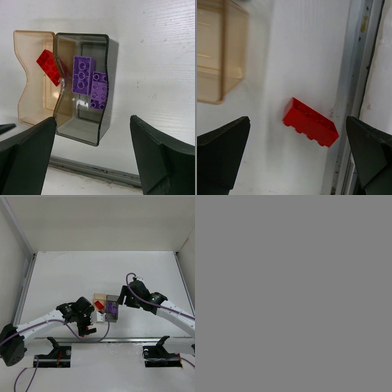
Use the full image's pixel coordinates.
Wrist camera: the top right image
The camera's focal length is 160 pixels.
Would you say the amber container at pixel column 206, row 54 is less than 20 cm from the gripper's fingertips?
yep
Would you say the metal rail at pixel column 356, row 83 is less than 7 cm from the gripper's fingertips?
nope
